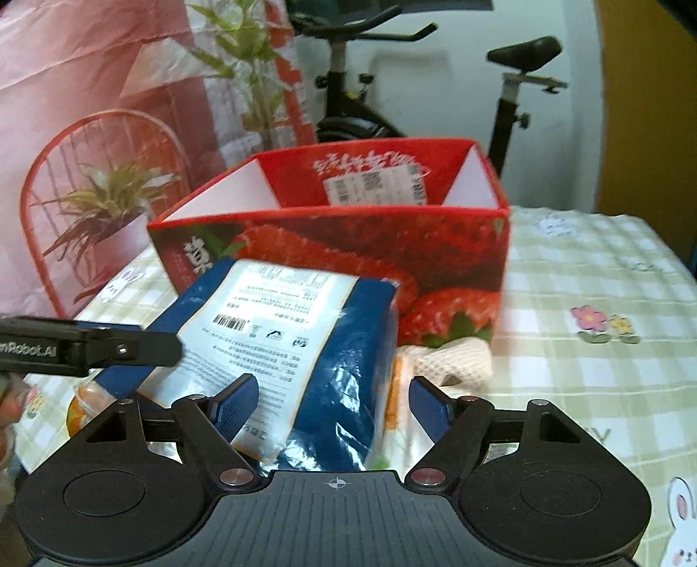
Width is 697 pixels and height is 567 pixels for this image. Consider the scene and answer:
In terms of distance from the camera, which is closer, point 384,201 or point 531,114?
point 384,201

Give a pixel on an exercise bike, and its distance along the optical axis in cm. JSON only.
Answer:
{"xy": [335, 96], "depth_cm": 99.2}

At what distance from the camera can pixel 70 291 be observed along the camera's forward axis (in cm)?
49.0

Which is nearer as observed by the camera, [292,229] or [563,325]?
[292,229]

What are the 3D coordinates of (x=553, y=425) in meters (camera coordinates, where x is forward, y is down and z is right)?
(0.069, 0.032, 0.059)

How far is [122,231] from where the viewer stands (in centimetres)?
56.8

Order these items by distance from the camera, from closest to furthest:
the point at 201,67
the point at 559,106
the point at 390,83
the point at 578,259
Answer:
the point at 578,259 → the point at 201,67 → the point at 559,106 → the point at 390,83

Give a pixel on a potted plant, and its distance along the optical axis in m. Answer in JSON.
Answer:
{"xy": [105, 210], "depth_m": 0.521}

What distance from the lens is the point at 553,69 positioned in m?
0.736

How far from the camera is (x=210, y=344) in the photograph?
0.186 m

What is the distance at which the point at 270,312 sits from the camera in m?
0.196

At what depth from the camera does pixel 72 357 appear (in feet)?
0.352

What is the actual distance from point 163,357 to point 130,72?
2.269ft

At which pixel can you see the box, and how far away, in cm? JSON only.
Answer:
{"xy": [349, 244], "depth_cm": 21.5}

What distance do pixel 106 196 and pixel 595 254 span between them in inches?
33.33

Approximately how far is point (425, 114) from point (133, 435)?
1.390 meters

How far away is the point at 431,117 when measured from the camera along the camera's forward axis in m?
1.116

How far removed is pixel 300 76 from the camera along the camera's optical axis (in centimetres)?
87.9

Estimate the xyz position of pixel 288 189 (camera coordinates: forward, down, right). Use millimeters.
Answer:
(454, -170, -67)

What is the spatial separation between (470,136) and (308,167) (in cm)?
99.1
